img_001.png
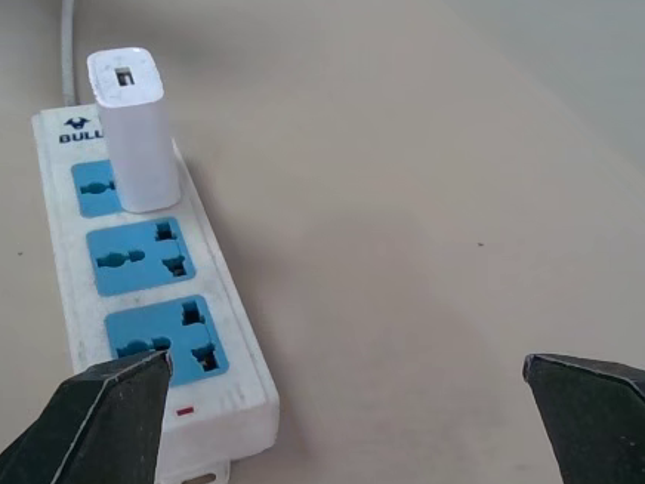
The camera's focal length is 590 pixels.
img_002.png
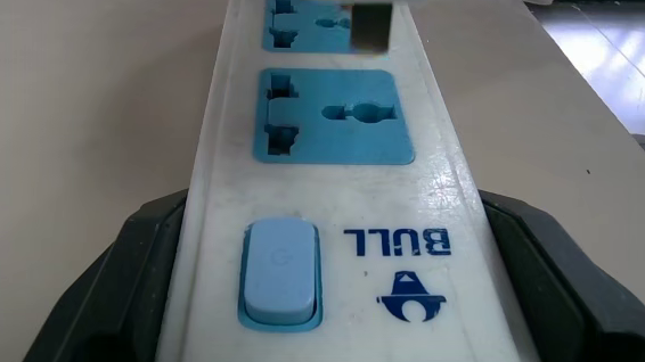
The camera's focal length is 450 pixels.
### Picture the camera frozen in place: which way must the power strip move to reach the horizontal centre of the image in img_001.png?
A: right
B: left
A

